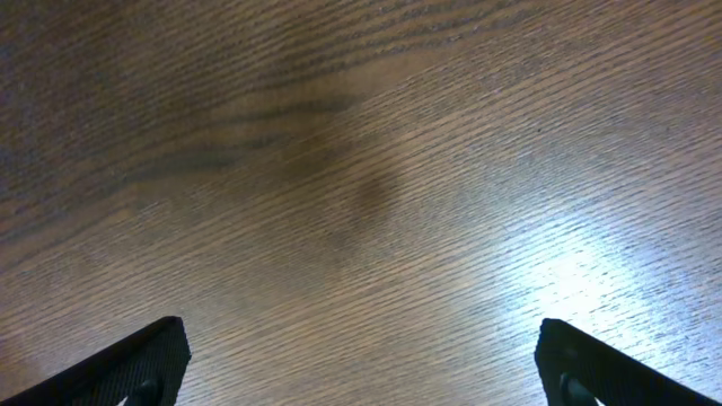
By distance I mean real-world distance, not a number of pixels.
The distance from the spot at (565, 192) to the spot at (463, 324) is 0.069 meters.
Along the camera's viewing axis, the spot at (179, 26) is 0.139 meters out.
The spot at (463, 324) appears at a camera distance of 0.157 meters.
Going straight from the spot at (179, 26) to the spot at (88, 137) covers 0.059 meters.
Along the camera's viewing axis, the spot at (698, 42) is 0.133 meters out.
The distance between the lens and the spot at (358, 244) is 0.152 meters.
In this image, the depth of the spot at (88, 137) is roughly 0.149 meters.
